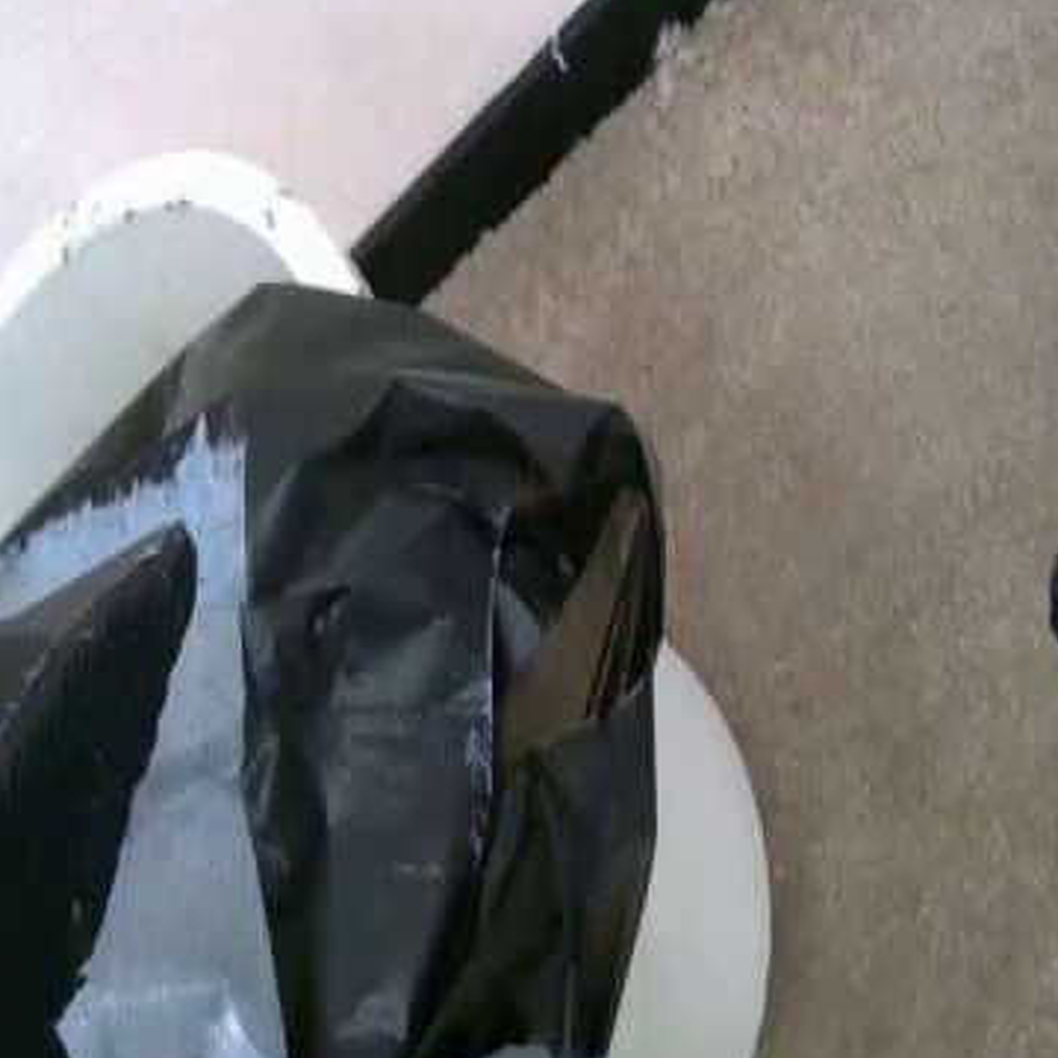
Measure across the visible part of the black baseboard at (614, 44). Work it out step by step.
True size: about 4.6 cm
Edge pixels: (579, 10), (646, 76)
Size in the image = sqrt((646 - 579)^2 + (76 - 10)^2) = 94 px
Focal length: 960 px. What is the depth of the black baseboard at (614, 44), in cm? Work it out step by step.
Depth = focal length * true size / size in the image = 960 * 4.6 / 94 = 47.0 cm
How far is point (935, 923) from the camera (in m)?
0.347
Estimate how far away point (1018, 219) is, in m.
0.387
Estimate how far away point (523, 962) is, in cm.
13.0
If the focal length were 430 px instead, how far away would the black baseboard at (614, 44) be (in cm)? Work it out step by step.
Depth = focal length * true size / size in the image = 430 * 4.6 / 94 = 21.0 cm
